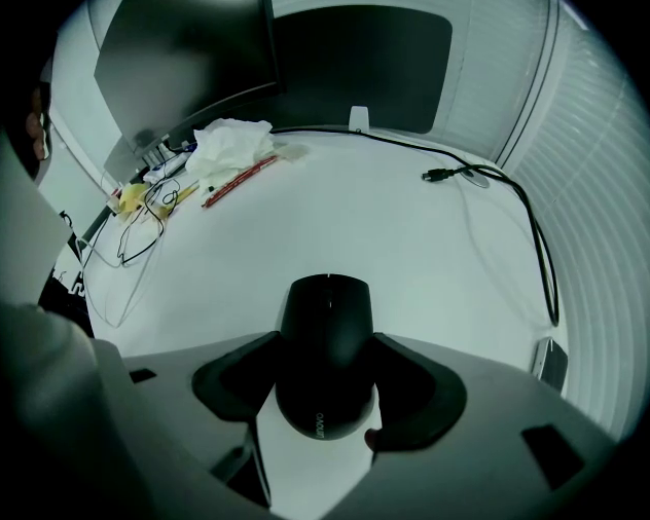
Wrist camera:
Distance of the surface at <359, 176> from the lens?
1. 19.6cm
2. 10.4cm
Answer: 1
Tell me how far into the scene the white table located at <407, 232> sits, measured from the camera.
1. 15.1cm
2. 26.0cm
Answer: 1
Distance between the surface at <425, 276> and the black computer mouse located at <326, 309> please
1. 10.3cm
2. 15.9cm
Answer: 1
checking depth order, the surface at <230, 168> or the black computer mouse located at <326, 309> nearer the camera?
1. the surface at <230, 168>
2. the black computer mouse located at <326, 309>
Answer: 2
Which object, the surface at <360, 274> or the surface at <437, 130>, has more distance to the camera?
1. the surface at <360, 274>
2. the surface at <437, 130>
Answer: 2
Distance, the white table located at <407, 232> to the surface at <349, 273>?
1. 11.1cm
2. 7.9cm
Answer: 2
